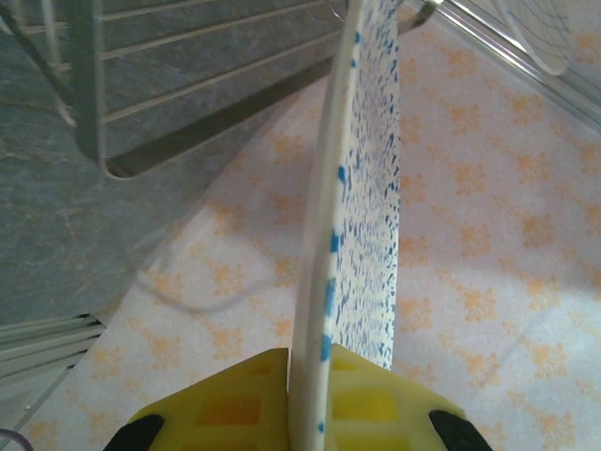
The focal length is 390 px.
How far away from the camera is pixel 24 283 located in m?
0.355

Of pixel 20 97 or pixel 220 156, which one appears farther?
pixel 220 156

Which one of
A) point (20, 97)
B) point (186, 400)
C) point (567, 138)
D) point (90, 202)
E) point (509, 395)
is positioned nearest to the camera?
point (186, 400)

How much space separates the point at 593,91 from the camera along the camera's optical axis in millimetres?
563

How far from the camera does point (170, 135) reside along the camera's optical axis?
19.1 cm

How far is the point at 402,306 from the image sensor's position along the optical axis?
578mm

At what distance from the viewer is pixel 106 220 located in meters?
0.396

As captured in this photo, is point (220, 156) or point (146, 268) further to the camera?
point (146, 268)

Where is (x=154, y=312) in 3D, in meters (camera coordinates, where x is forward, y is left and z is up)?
(0.603, 0.226, -0.134)

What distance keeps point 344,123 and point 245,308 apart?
21.46 inches

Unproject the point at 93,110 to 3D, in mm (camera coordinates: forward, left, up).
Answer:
(126, 67, 37)

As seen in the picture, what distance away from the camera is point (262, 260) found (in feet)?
1.971

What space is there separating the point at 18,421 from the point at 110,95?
53.7cm

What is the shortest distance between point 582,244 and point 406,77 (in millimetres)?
365

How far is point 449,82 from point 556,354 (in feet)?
1.427

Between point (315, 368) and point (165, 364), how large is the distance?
0.599m

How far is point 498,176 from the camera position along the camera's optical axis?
1.939ft

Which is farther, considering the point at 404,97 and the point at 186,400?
the point at 404,97

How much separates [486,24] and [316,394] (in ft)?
2.249

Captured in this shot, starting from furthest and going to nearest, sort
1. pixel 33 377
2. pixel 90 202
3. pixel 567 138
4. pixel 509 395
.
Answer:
pixel 567 138 > pixel 509 395 > pixel 33 377 > pixel 90 202

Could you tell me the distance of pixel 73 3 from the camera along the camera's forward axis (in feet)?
0.341

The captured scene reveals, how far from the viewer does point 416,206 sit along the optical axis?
0.595 m

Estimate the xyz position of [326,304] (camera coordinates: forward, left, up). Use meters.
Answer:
(0.067, -0.004, -0.013)
